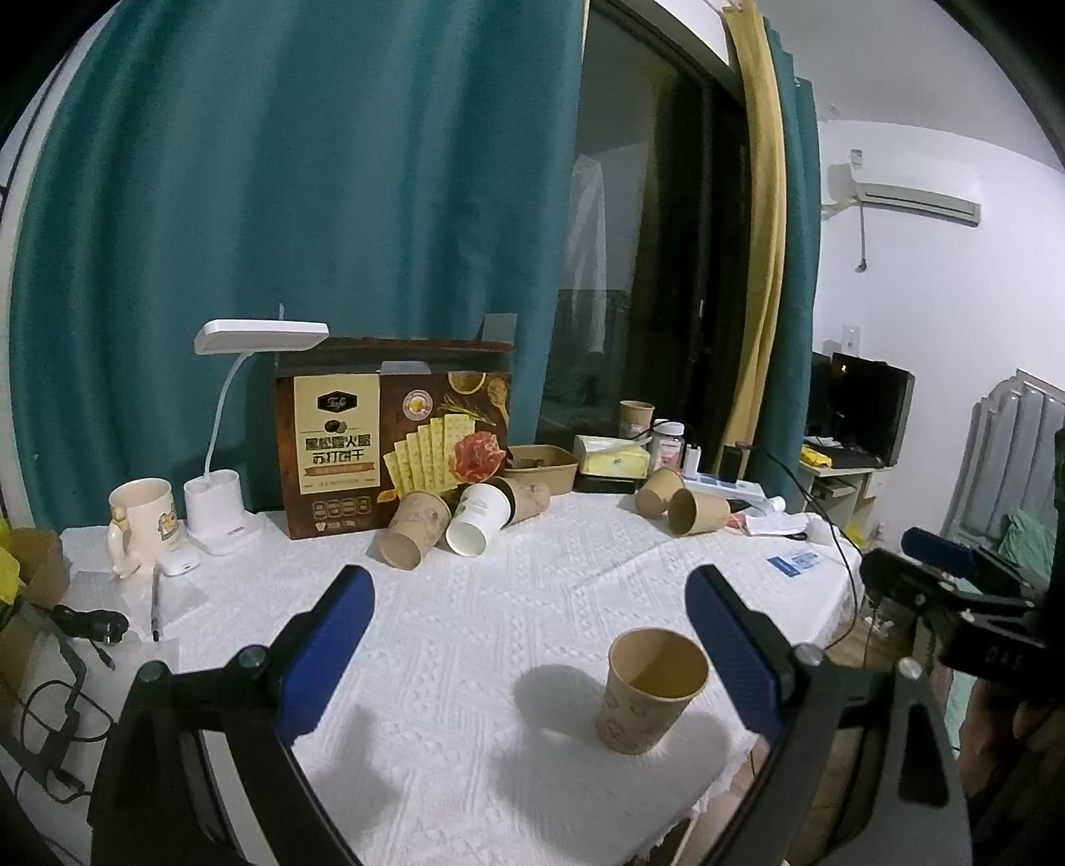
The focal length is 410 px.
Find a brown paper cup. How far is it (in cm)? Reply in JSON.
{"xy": [659, 669], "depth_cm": 27.2}
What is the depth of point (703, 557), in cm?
53.7
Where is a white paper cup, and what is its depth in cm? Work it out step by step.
Pixel: (482, 512)
Endpoints: (452, 549), (499, 489)
Size in pixels = √((499 − 452)² + (549 − 489)²) = 76 px
Actual size ≈ 10.1 cm
Distance from the camera = focal length × actual size ÷ size in pixels = 410 × 10.1 ÷ 76 = 54.5 cm
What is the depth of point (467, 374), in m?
0.548
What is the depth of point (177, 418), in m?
0.415
